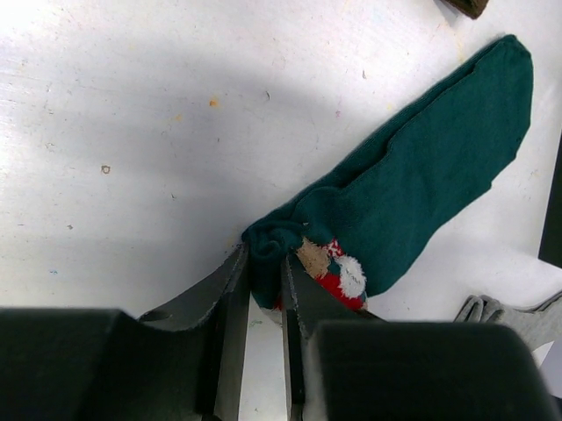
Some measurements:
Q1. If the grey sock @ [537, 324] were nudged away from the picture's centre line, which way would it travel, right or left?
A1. right

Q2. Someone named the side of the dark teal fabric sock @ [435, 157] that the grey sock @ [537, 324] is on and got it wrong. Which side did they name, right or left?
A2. left

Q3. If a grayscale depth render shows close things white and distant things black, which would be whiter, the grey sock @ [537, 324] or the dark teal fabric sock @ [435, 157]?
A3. the dark teal fabric sock

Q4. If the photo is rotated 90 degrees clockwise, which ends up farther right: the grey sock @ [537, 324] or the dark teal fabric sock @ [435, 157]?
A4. the dark teal fabric sock

